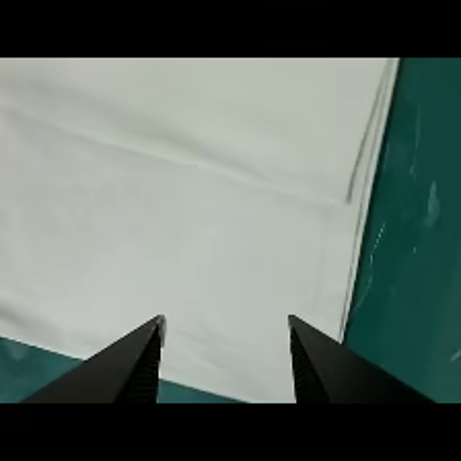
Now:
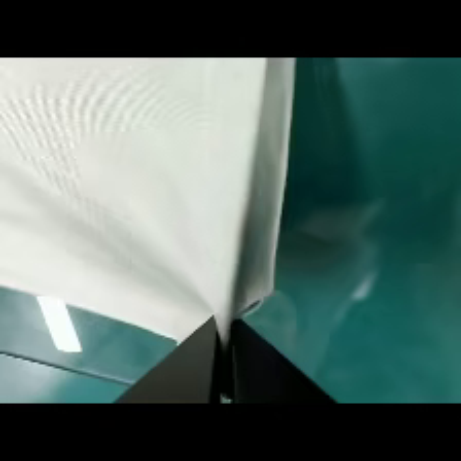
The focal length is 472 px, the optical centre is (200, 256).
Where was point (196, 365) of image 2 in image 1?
on the gripper
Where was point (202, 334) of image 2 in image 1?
on the gripper
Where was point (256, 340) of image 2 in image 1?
on the gripper
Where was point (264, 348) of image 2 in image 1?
on the gripper
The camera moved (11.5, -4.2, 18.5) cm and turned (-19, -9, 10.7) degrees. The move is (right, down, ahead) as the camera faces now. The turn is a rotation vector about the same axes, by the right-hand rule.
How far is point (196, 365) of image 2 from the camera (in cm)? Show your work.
Same point in image 1: it moves with the camera, so can't triangulate
Depth: about 12.4 cm
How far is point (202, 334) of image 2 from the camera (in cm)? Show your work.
Same point in image 1: it moves with the camera, so can't triangulate
Depth: about 14.7 cm
